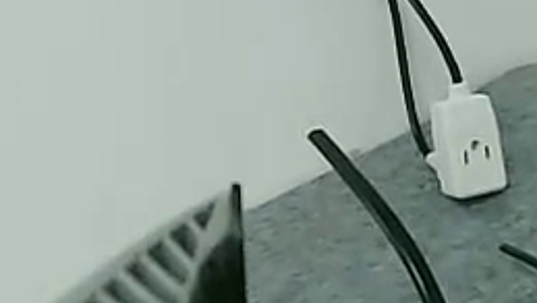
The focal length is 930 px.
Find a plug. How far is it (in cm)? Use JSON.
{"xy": [465, 158], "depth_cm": 48.7}
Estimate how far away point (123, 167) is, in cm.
51.1
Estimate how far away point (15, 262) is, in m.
0.50
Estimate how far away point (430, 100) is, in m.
0.58
